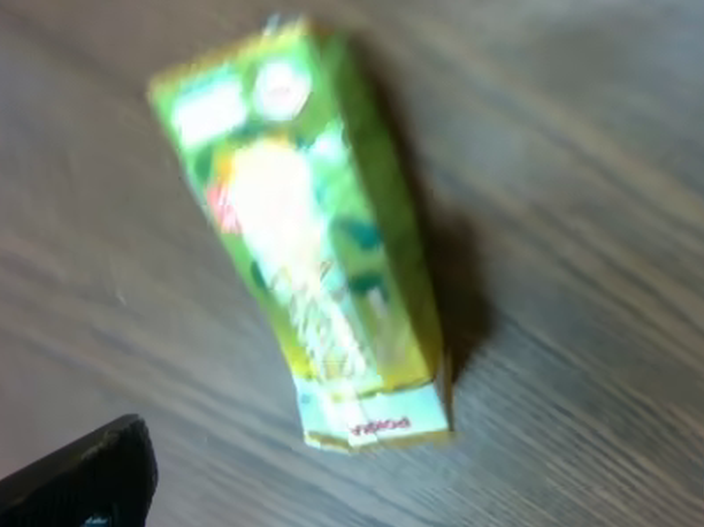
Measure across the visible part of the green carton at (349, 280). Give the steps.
Real size ≈ 12.9 cm
Edges: (239, 41), (423, 441)
Size in pixels = √((423 − 239)² + (441 − 41)²) = 440 px
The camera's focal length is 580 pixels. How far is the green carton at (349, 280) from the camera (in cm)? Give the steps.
Depth = focal length × real size / size in pixels = 580 × 12.9 / 440 = 17.0 cm
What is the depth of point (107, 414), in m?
0.265
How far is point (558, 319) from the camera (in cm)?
20.0
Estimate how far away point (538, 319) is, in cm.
20.2
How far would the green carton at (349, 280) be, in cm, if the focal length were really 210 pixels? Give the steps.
Depth = focal length × real size / size in pixels = 210 × 12.9 / 440 = 6.2 cm
